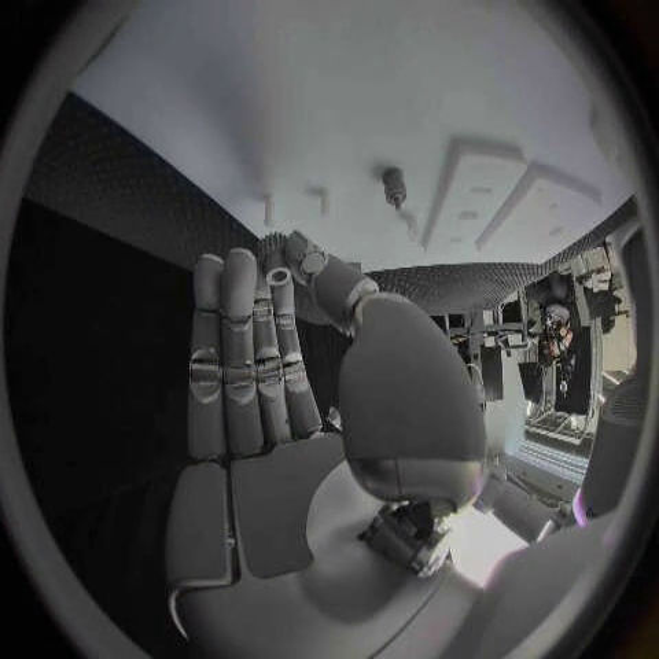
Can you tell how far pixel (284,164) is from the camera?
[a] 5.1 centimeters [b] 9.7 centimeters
b
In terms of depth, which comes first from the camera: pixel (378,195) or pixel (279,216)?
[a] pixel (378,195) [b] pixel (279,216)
a
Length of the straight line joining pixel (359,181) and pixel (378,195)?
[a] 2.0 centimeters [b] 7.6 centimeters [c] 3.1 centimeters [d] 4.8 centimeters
a
